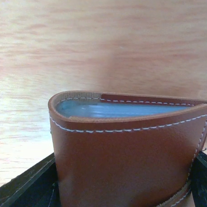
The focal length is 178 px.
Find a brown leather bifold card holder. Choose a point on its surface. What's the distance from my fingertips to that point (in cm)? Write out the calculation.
Where the fingertips would meet: pixel (127, 160), depth: about 9.5 cm
Brown leather bifold card holder: pixel (128, 162), depth: about 6.5 cm
Ahead = object depth - fingertip depth = 6.5 - 9.5 = -3.0 cm
Right of the fingertips: about 0.0 cm
Down from the fingertips: about -1.0 cm
Total distance = sqrt(ahead^2 + right^2 + down^2) = sqrt((-3.0)^2 + 0.0^2 + (-1.0)^2) = 3.2 cm
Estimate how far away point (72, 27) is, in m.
0.097
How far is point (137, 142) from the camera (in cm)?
6.4
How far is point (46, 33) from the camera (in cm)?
9.8
